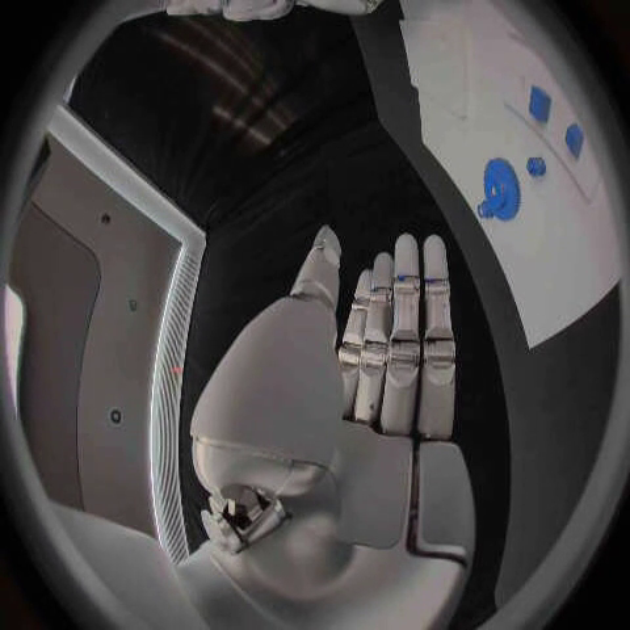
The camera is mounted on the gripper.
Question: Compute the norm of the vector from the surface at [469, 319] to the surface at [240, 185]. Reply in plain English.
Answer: Roughly 1.721 m in a straight line.

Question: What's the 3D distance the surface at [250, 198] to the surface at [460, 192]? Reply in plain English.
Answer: It comes to 1.537 m.

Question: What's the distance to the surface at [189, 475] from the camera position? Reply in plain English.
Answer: 1.044 m or so.

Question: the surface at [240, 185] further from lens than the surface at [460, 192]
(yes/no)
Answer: Yes.

